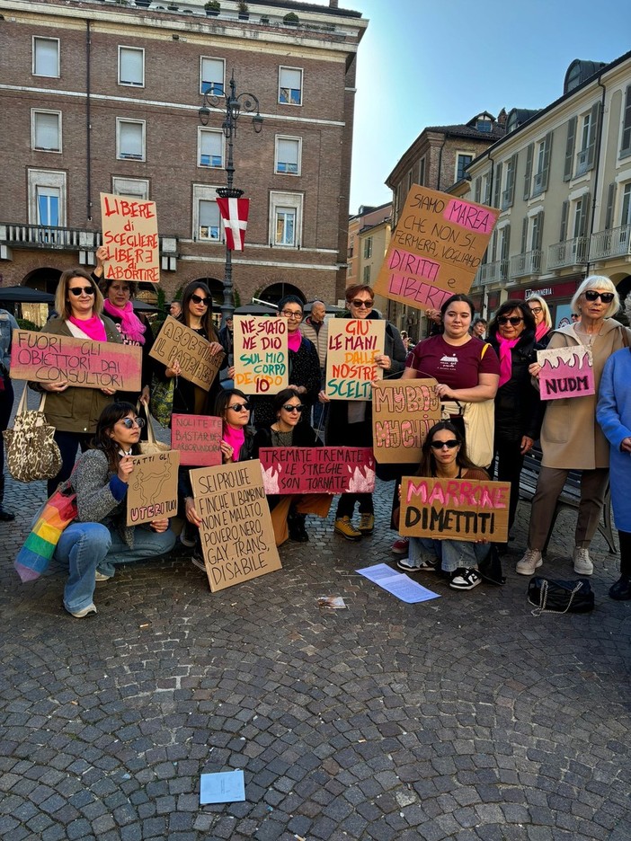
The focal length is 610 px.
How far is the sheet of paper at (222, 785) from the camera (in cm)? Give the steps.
Edge pixels: (199, 787), (245, 787)
Physical size ≈ 18.0 cm
Apparent size = 245 − 199 = 46 px
Distance = focal length × physical size ÷ apparent size = 610 × 18.0 ÷ 46 = 238.7 cm
